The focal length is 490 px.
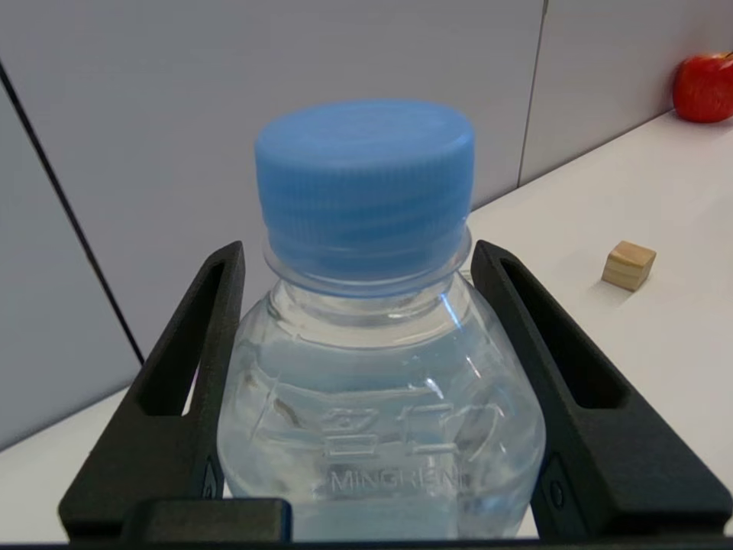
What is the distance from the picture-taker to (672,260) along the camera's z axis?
1.388ft

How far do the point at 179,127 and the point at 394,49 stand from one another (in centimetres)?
16.7

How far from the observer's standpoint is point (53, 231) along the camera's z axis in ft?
0.87

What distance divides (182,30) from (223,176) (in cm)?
8.9

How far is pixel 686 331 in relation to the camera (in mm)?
360

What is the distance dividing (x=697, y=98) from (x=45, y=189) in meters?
0.68

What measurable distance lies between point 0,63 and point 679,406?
1.360 feet

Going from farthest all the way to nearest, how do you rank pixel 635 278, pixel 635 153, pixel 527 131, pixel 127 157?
pixel 635 153
pixel 527 131
pixel 635 278
pixel 127 157

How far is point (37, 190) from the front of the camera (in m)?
0.25

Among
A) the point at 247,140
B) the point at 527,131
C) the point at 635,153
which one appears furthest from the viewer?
the point at 635,153

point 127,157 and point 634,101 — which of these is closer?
point 127,157

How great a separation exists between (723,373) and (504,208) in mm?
236

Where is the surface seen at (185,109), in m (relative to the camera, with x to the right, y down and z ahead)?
(-0.106, -0.097, 0.281)

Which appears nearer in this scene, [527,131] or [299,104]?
[299,104]

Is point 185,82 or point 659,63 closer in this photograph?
point 185,82

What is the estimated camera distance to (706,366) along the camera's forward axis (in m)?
0.34

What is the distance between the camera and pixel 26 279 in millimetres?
267

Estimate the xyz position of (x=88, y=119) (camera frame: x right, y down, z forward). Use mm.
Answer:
(-149, -83, 251)

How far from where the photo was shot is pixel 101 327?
0.31 metres

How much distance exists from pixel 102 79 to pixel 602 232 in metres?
0.41

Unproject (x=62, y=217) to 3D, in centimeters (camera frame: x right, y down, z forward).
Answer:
(-17.3, -3.3, 26.5)

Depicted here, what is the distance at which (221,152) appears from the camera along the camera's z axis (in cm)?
30.8

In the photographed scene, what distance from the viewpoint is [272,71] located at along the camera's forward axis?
12.00 inches
